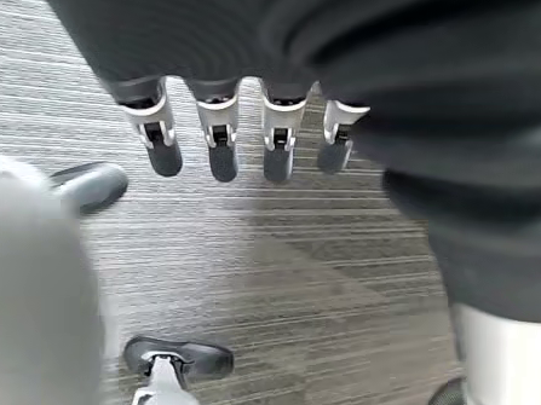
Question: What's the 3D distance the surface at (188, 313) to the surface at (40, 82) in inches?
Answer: 16.6 inches

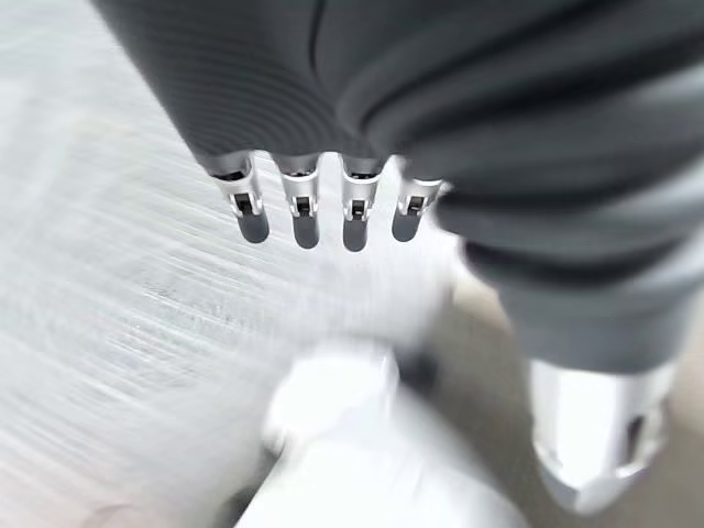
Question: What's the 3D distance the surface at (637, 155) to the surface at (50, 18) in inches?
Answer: 44.5 inches

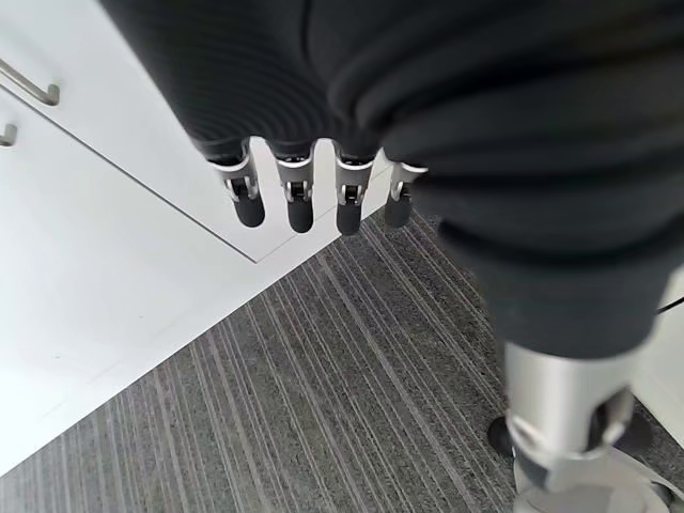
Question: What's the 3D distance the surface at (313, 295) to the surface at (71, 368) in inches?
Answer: 20.4 inches

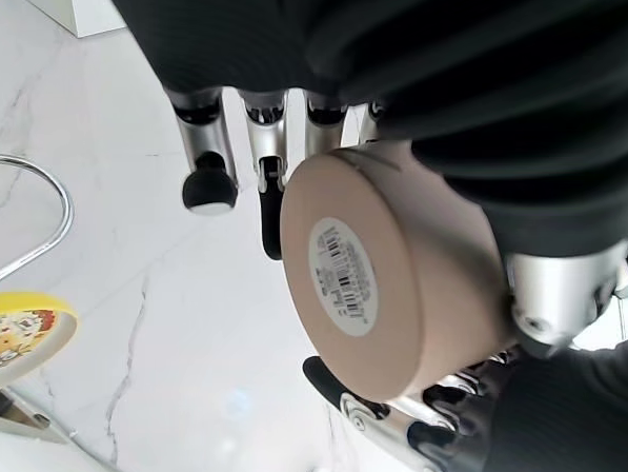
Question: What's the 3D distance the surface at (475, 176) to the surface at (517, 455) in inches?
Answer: 4.8 inches

